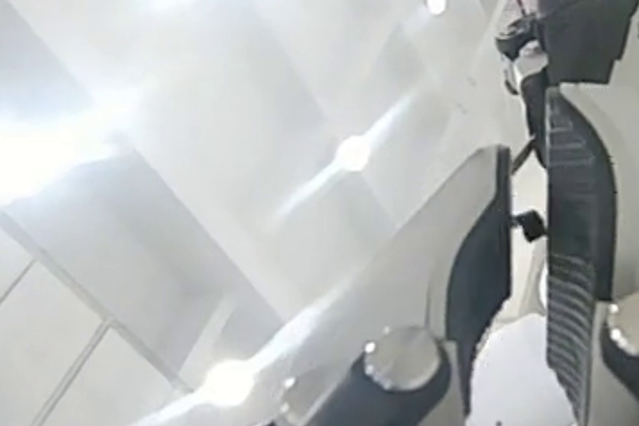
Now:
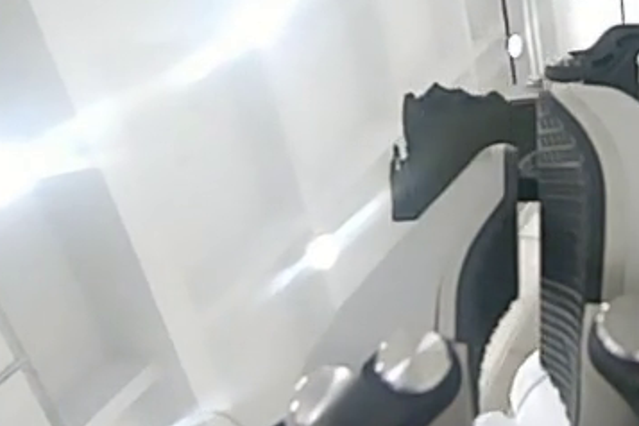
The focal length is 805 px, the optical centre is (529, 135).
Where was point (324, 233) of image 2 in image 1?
[351, 136]
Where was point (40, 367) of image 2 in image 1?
[127, 321]
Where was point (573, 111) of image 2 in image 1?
moved
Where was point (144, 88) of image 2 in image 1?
[133, 41]
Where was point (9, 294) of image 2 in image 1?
[76, 263]
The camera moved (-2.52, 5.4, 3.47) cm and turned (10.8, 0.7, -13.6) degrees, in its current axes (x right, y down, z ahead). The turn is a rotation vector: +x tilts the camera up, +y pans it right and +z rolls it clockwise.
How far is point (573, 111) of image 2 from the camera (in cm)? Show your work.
In image 1: it moved, so can't triangulate
Estimated depth: about 11.2 cm
